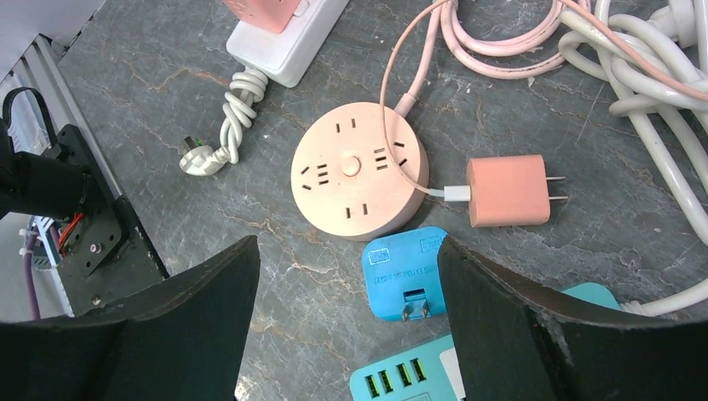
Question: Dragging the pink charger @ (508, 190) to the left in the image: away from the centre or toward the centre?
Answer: toward the centre

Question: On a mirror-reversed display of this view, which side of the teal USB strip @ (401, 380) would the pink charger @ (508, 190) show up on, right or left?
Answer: left

